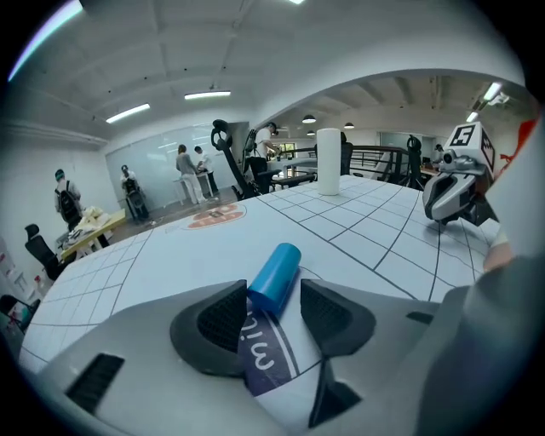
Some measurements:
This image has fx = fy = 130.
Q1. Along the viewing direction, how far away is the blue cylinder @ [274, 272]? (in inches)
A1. 4.1 in

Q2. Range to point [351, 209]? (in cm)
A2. 25.0 cm

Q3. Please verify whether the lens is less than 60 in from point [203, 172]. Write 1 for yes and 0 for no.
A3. 0

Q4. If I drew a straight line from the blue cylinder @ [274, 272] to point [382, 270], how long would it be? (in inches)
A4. 4.8 in

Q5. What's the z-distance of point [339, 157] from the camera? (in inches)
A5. 11.8 in

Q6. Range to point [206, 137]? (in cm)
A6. 373.6 cm

